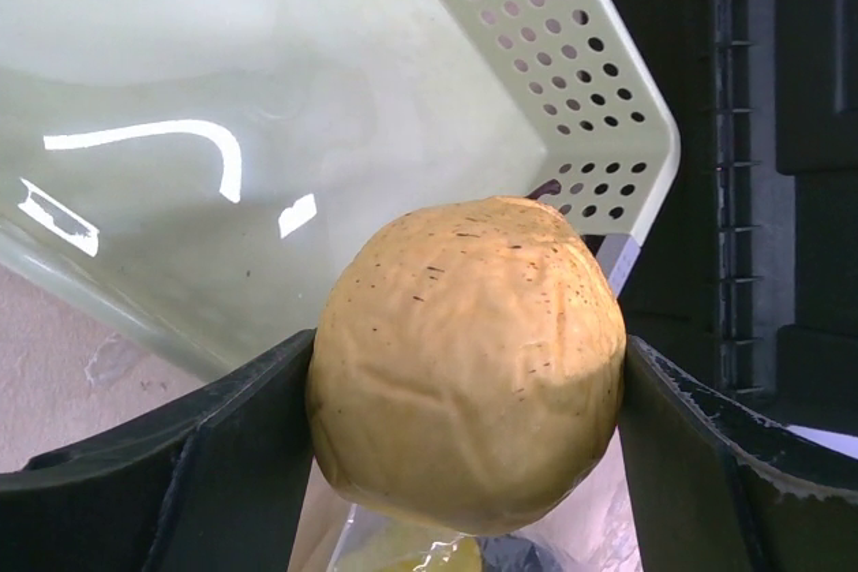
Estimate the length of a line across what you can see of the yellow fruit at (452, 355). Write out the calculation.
Actual size: about 6.4 cm
Edge pixels: (319, 327), (619, 392)
Apparent size = sqrt((619 - 319)^2 + (392 - 327)^2) = 307 px
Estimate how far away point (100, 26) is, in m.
0.195
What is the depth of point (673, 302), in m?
0.314
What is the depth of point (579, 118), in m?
0.313
